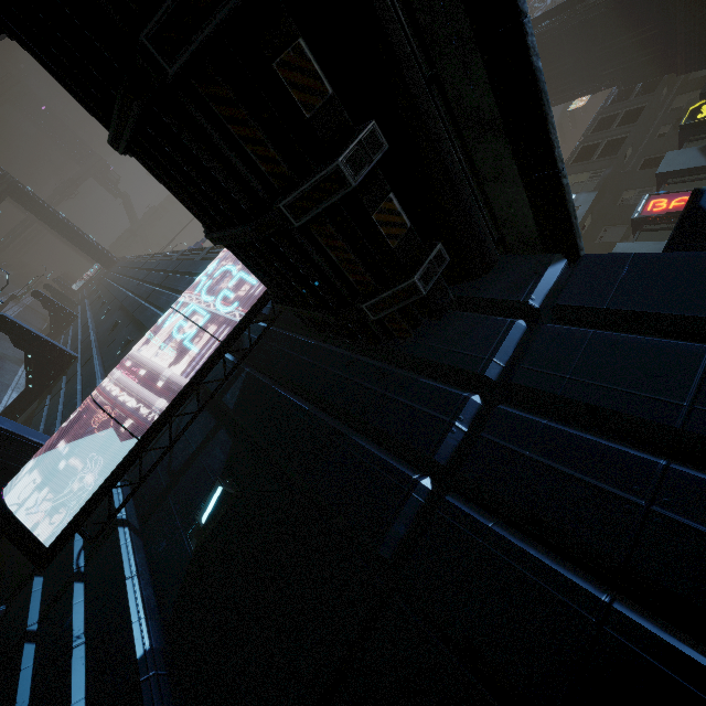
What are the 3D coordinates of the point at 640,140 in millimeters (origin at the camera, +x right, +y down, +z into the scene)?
(17795, -13150, 21859)

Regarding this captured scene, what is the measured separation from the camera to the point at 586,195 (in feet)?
65.9

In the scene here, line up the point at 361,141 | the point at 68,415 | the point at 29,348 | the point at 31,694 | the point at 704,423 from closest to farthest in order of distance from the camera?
the point at 704,423, the point at 361,141, the point at 31,694, the point at 68,415, the point at 29,348

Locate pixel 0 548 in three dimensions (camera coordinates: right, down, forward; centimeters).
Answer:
(-813, 452, 814)

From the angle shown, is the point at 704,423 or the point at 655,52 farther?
the point at 655,52

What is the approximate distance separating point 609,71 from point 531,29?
30015mm

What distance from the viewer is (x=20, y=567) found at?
272 inches

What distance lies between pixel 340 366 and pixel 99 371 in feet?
43.6

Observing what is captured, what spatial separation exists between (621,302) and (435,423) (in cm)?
193

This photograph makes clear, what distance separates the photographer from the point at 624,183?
2102 centimetres

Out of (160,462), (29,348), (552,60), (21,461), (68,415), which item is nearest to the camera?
(160,462)

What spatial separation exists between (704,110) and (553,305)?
22.2 metres

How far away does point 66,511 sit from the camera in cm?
725

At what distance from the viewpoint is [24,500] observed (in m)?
8.42

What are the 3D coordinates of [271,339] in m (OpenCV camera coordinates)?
(-1.51, -0.26, 6.56)

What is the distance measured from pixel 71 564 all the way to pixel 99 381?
27.9ft

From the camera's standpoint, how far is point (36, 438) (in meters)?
8.43

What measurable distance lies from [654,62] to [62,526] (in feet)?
115

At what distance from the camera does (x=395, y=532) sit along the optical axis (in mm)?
3027

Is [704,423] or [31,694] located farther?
[31,694]

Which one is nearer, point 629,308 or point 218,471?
point 629,308

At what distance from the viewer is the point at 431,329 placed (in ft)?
13.9

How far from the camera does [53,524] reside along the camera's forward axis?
7230 mm
